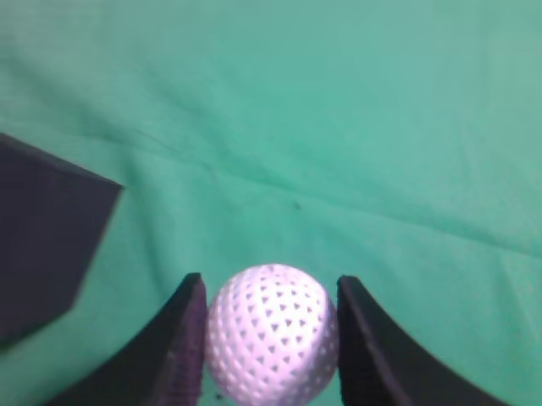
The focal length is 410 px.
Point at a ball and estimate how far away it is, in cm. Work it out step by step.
Position in the image: (267, 334)
Endpoints: (207, 334), (337, 334)
Span in pixels = 337 - 207 = 130 px
Actual span ≈ 3.3 cm
Distance = focal length · actual span / span in pixels = 410 · 3.3 / 130 = 10.4 cm
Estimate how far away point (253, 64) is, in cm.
25.4
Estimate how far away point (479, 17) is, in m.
0.254
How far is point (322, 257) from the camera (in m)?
0.250
